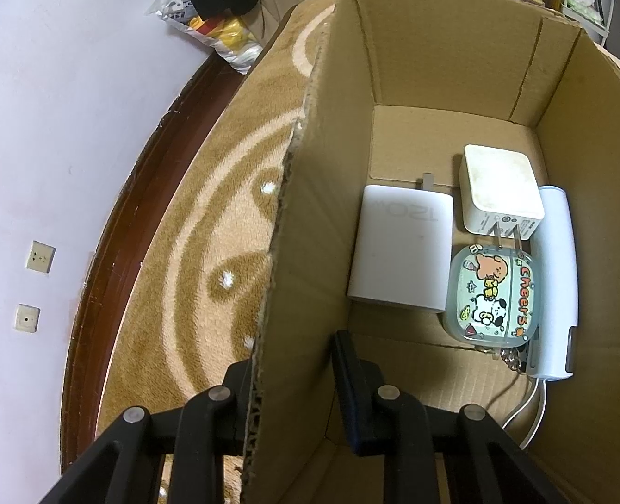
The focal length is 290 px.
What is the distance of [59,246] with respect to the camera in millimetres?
647

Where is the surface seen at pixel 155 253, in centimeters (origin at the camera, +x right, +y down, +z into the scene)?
(-14.4, 0.0, 23.8)

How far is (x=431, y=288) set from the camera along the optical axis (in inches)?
5.05

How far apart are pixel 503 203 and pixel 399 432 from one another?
12.3cm

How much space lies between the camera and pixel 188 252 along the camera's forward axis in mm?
224

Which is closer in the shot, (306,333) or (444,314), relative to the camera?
(306,333)

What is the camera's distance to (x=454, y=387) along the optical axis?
0.433 ft

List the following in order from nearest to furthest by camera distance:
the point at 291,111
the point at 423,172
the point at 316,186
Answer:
the point at 316,186 → the point at 423,172 → the point at 291,111

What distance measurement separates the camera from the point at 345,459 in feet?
0.427

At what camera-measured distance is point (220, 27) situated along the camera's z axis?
0.694m

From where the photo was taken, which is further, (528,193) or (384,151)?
(384,151)

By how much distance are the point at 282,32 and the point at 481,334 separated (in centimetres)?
41.3

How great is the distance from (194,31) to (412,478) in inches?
42.56

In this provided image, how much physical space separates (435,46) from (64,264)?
3.416ft

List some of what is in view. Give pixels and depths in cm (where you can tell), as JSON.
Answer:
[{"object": "cardboard box", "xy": [306, 240], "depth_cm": 8.2}, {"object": "white power bank", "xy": [559, 283]}, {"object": "square white plug adapter", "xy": [501, 189], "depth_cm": 12.6}, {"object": "flat white charger", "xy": [399, 252], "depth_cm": 13.7}]

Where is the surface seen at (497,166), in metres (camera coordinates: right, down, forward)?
(0.107, -0.050, 0.132)

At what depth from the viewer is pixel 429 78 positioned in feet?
0.505

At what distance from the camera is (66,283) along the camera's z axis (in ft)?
2.261
